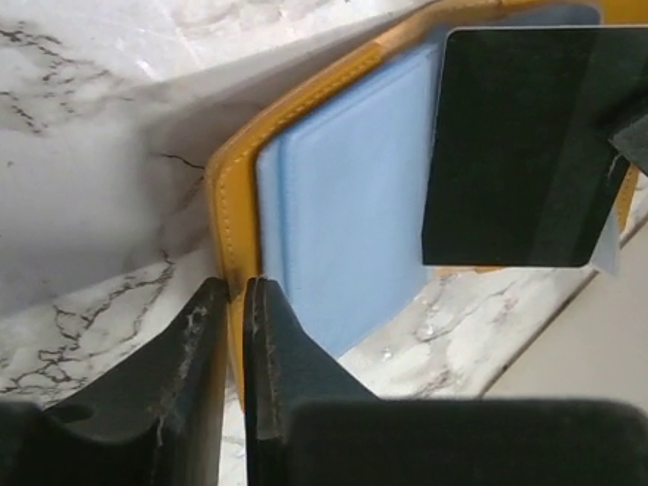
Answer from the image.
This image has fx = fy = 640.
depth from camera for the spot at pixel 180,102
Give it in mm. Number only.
134
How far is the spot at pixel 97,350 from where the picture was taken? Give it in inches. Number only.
6
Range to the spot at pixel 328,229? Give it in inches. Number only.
6
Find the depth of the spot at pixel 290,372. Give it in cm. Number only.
9
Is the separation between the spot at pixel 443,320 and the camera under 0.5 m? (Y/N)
Y
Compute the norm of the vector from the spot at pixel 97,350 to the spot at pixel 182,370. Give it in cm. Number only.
8
